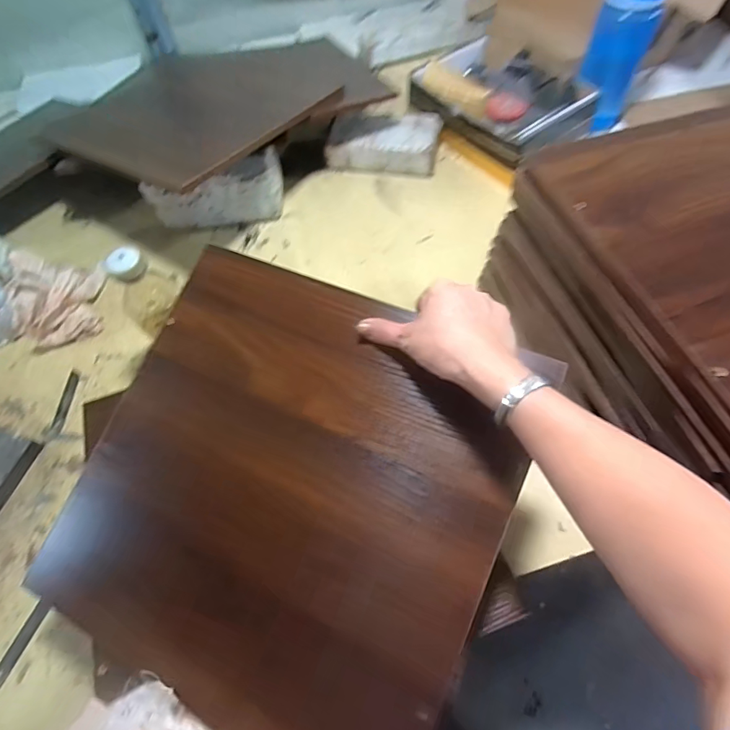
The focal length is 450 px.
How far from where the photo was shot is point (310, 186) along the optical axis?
2.831ft

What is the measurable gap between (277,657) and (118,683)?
150 millimetres

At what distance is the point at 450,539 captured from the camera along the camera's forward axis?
35.4 centimetres

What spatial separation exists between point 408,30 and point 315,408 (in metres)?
1.04

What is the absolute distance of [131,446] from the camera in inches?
17.70

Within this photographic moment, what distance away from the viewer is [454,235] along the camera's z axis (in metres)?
0.77

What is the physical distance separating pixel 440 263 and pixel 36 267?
2.072 ft

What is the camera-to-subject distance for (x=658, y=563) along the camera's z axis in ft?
0.77

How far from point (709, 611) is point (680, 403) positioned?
7.49 inches

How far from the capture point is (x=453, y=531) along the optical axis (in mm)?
356

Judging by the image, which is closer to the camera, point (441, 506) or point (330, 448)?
point (441, 506)

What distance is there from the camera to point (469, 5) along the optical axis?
1124mm

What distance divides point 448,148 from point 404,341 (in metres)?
0.68

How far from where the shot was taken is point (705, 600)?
0.21 metres

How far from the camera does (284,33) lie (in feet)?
3.97

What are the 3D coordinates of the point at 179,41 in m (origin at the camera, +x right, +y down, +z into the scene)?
(-0.445, -0.777, 1.085)

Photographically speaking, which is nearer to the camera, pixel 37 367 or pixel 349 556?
pixel 349 556

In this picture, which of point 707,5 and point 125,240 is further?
point 707,5

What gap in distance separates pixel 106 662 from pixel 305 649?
0.19 metres

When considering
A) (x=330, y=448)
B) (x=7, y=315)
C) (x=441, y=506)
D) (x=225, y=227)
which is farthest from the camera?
(x=225, y=227)

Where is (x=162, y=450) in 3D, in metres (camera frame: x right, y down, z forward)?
(-0.201, 0.085, 0.449)

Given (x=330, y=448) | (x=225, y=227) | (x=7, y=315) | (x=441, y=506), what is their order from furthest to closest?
(x=225, y=227)
(x=7, y=315)
(x=330, y=448)
(x=441, y=506)

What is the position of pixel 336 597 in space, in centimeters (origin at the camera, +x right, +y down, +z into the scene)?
(-2.3, 18.8, 36.6)
